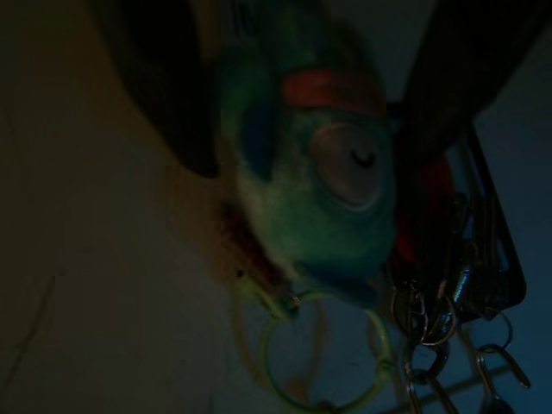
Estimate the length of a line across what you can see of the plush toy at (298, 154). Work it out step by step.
Physical size ≈ 3.7 cm
Opposite edges: (237, 159), (391, 147)
Apparent size = √((391 - 237)² + (159 - 147)²) = 154 px
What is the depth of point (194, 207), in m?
0.103
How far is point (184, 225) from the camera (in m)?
0.103
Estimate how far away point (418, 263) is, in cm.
10.1
